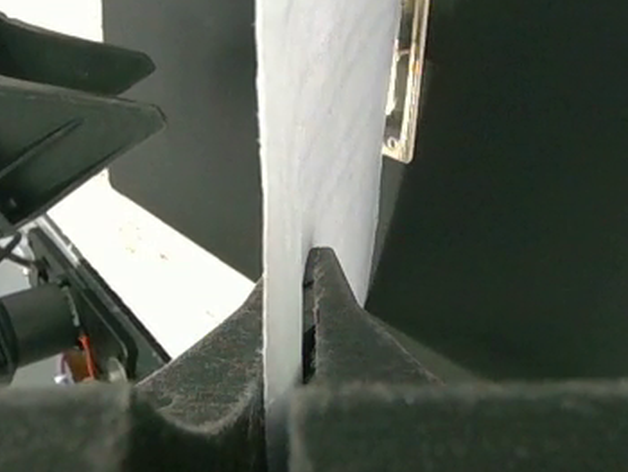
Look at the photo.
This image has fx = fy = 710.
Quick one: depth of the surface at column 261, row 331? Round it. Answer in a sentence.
Its depth is about 10 cm.
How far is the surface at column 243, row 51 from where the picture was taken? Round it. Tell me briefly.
Maybe 37 cm.
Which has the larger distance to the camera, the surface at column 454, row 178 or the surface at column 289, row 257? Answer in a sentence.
That's the surface at column 454, row 178.
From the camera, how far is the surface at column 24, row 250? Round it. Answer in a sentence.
The surface at column 24, row 250 sits about 69 cm away.
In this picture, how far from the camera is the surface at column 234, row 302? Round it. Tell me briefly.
Approximately 44 cm.
